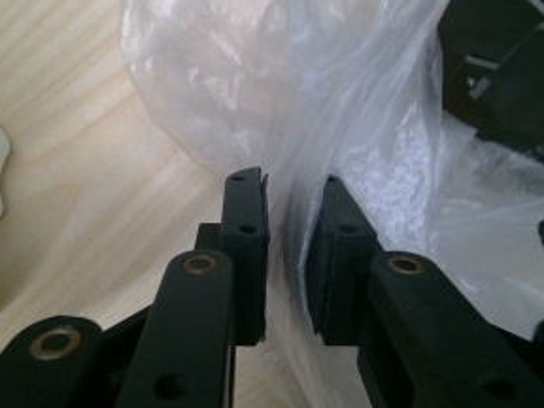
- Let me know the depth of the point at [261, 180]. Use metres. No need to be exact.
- It's roughly 0.10 metres from the lens.
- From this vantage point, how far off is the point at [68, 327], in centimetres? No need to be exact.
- About 6 centimetres from the camera.
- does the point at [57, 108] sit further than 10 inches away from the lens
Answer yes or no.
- No
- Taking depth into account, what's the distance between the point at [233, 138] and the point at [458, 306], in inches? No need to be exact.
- Roughly 3 inches.
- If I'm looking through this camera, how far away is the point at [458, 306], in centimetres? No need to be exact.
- The camera is 6 centimetres from the point at [458, 306].
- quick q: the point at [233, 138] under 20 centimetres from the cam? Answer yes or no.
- Yes
